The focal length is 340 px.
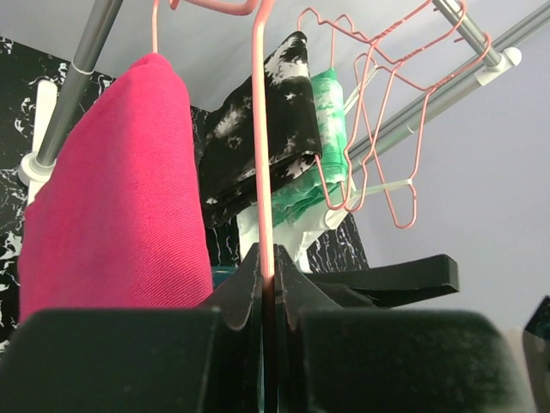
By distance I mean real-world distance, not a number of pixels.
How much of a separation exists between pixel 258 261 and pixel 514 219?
2.849ft

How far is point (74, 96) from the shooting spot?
1.364 ft

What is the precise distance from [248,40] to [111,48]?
282 mm

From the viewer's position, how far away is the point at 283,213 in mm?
712

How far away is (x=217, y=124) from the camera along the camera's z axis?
0.600 meters

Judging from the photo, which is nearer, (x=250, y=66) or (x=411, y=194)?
(x=250, y=66)

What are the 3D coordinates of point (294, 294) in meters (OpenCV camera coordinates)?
(0.005, 0.022, 0.088)

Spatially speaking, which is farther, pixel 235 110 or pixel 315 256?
pixel 315 256

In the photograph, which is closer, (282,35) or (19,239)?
(19,239)

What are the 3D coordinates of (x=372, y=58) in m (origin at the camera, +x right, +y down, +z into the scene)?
(0.231, -0.364, 0.799)

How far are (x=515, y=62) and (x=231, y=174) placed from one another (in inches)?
19.04

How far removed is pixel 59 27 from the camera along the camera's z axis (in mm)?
621

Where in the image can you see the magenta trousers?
(120, 198)

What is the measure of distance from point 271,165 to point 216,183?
0.506 ft

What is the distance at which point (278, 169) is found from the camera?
50.4 centimetres

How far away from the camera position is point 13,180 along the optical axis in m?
0.522

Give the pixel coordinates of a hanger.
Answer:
(262, 129)

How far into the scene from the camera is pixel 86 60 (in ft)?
1.237

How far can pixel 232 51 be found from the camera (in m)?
0.732
